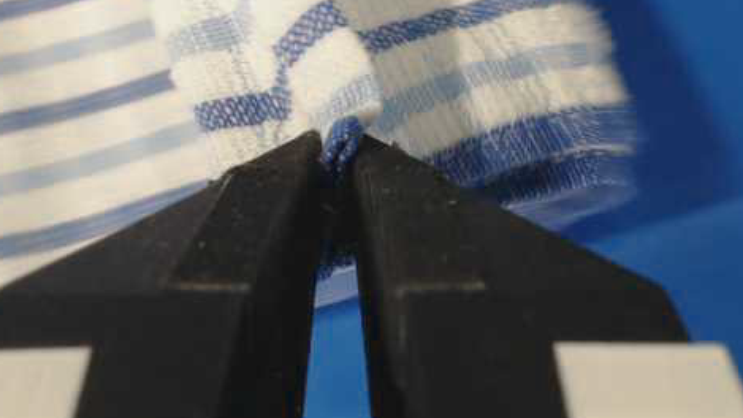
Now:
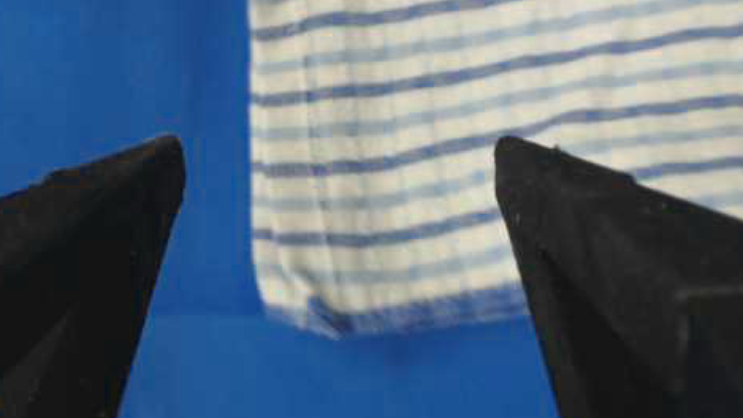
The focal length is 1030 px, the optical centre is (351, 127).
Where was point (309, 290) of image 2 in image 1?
out of view
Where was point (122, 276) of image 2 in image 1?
on the gripper
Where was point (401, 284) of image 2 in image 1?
out of view
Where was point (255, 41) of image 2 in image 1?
out of view
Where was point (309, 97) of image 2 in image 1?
out of view
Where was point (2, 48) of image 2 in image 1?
out of view
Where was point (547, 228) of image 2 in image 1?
on the gripper
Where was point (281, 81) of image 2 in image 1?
out of view
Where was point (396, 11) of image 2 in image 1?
out of view
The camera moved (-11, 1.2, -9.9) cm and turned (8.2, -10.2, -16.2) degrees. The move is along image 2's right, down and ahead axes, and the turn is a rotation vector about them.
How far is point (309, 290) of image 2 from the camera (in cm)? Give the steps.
Same point in image 1: out of view, so can't triangulate
Depth by eye ≈ 32.0 cm
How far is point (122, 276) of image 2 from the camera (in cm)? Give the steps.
Same point in image 1: it moves with the camera, so can't triangulate
Depth by eye ≈ 13.1 cm
